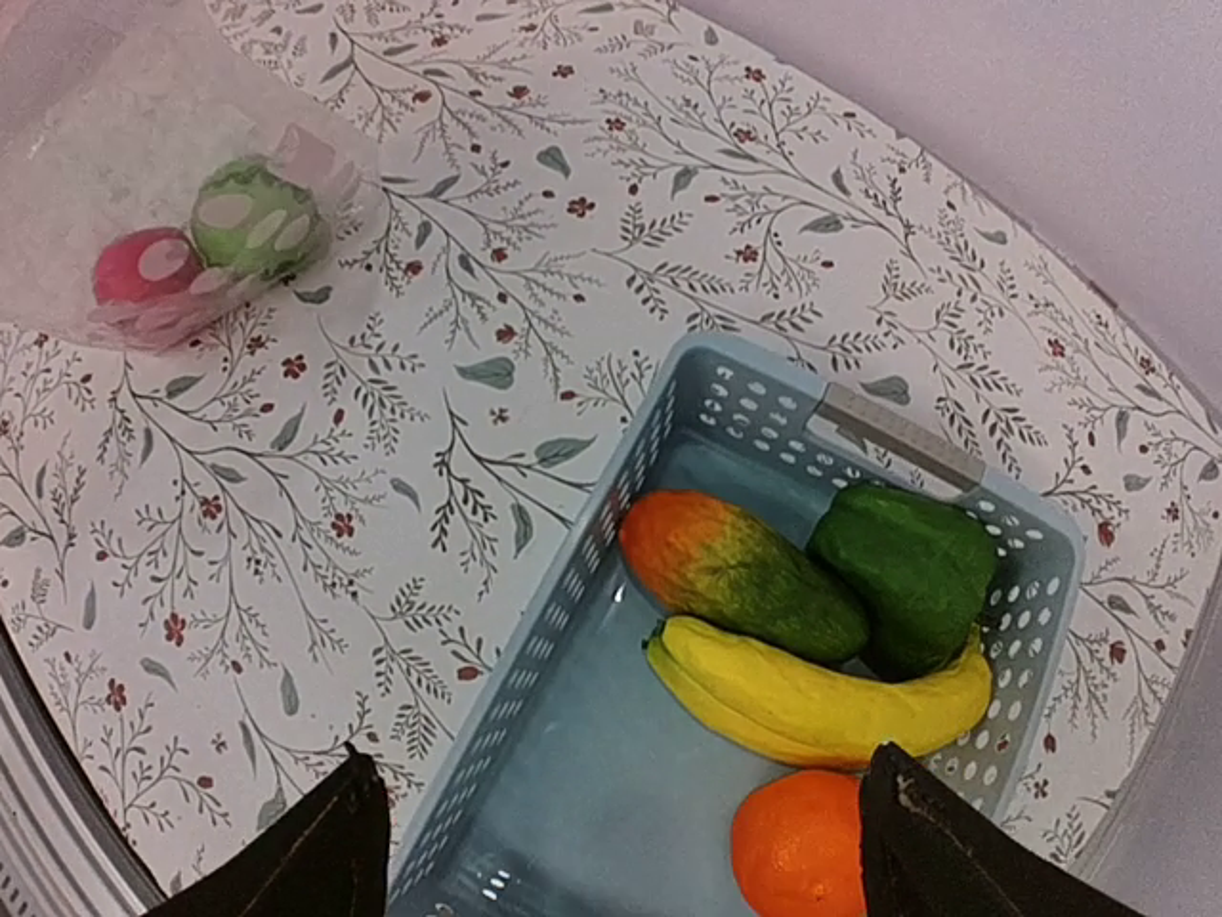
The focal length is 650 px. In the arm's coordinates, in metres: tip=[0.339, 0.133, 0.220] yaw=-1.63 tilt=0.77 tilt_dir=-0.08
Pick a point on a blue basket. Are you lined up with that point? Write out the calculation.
Blue basket: pixel (583, 801)
Spot straight below the gripper: (613, 709)
Offset right in the image ~ -0.015 m
Offset up in the image ~ -0.045 m
Image right, in the arm's axes = (cos(yaw), sin(yaw)) = (cos(-1.63), sin(-1.63)) = (-0.059, -0.998)
Image up, in the arm's axes = (-sin(yaw), cos(yaw)) = (0.998, -0.059)
Move = offset right * image right + offset up * image up = -0.015 * (-0.059, -0.998) + (-0.045) * (0.998, -0.059) = (-0.044, 0.018) m
Target = tip + move = (0.339, 0.133) + (-0.044, 0.018) = (0.295, 0.151) m
Length of the move = sqrt((-0.044)**2 + 0.018**2) = 0.048 m
Lined up (within 0.02 m)? 0.048 >= 0.02, so no
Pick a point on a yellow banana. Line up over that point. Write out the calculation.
Yellow banana: pixel (833, 715)
Spot straight below the gripper: (613, 709)
Offset right in the image ~ 0.085 m
Offset up in the image ~ -0.004 m
Image right, in the arm's axes = (cos(yaw), sin(yaw)) = (cos(-1.63), sin(-1.63)) = (-0.059, -0.998)
Image up, in the arm's axes = (-sin(yaw), cos(yaw)) = (0.998, -0.059)
Move = offset right * image right + offset up * image up = 0.085 * (-0.059, -0.998) + (-0.004) * (0.998, -0.059) = (-0.009, -0.085) m
Target = tip + move = (0.339, 0.133) + (-0.009, -0.085) = (0.330, 0.048) m
Length of the move = sqrt((-0.009)**2 + (-0.085)**2) = 0.085 m
Lined up already (within 0.02 m)? 0.085 >= 0.02, so no
